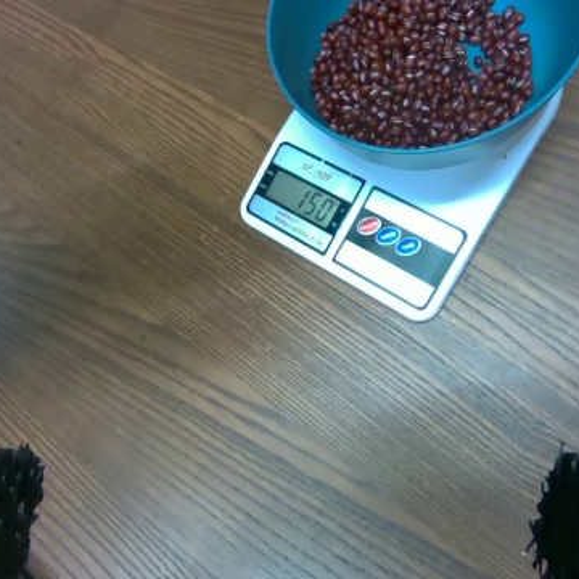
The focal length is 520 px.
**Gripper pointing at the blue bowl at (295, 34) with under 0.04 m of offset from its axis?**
no

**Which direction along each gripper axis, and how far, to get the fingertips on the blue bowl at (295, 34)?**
0.003 m to the left / 0.079 m up / 0.273 m forward

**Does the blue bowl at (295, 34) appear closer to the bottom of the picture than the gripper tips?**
no

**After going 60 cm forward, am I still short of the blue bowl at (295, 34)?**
no

